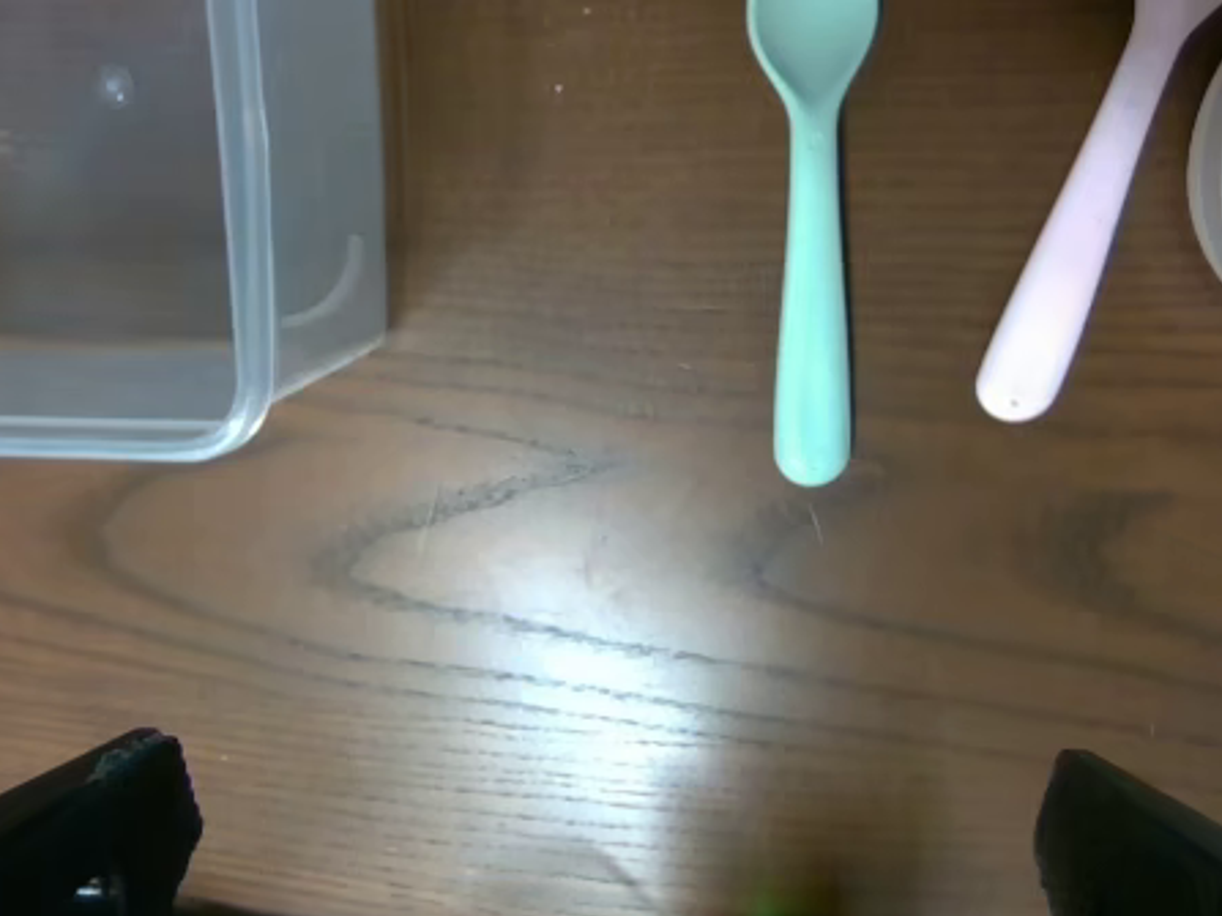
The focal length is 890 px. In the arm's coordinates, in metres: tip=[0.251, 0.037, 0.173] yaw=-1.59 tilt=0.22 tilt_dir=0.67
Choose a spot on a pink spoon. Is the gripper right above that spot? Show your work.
Pink spoon: at (1032, 354)
Spot straight below the gripper: (691, 450)
Gap right in the picture ≈ 0.092 m
Gap up in the picture ≈ 0.033 m
Picture right, in the arm's axes = (cos(yaw), sin(yaw)) = (cos(-1.59), sin(-1.59)) = (-0.019, -1.000)
Picture up, in the arm's axes = (-sin(yaw), cos(yaw)) = (1.000, -0.019)
Move = gap right × picture right + gap up × picture up = 0.092 × (-0.019, -1.000) + 0.033 × (1.000, -0.019) = (0.031, -0.093) m
New position = tip + move = (0.251, 0.037) + (0.031, -0.093) = (0.282, -0.056) m
Length of the move = √(0.031² + (-0.093)²) = 0.098 m
Lined up (within 0.02 m)? 0.098 ≥ 0.02, so no
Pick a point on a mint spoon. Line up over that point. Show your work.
Mint spoon: at (824, 45)
Spot straight below the gripper: (691, 450)
Gap right in the picture ≈ 0.032 m
Gap up in the picture ≈ 0.111 m
Picture right, in the arm's axes = (cos(yaw), sin(yaw)) = (cos(-1.59), sin(-1.59)) = (-0.019, -1.000)
Picture up, in the arm's axes = (-sin(yaw), cos(yaw)) = (1.000, -0.019)
Move = gap right × picture right + gap up × picture up = 0.032 × (-0.019, -1.000) + 0.111 × (1.000, -0.019) = (0.110, -0.034) m
New position = tip + move = (0.251, 0.037) + (0.110, -0.034) = (0.361, 0.003) m
Length of the move = √(0.110² + (-0.034)²) = 0.115 m
Lined up before moving (within 0.02 m)? 0.115 ≥ 0.02, so no
